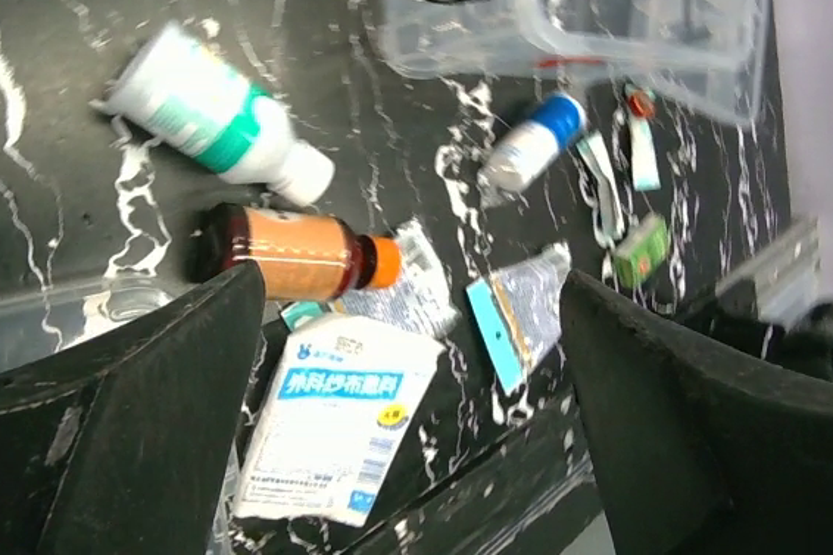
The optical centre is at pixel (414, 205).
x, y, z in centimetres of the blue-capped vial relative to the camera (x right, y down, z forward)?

(8.0, -4.1, 38.3)

